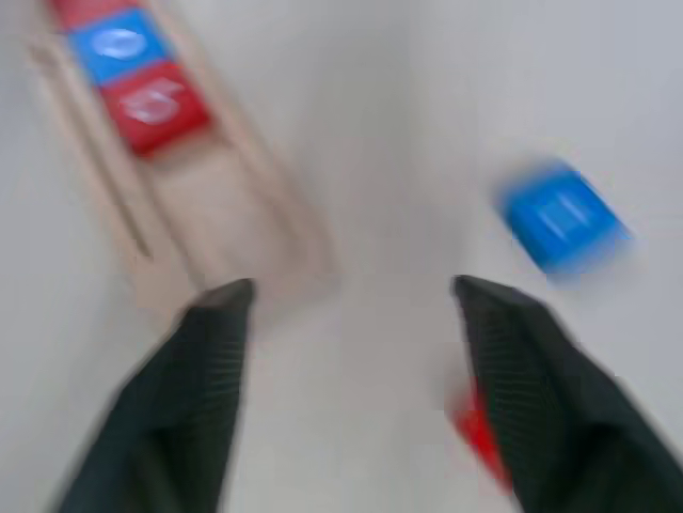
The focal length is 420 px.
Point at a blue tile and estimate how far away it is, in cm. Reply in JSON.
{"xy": [120, 45], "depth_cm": 15.0}
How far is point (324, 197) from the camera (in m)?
0.153
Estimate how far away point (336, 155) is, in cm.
15.9
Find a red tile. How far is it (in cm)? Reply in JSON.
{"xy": [155, 107], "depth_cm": 14.5}
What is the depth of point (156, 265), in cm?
14.1
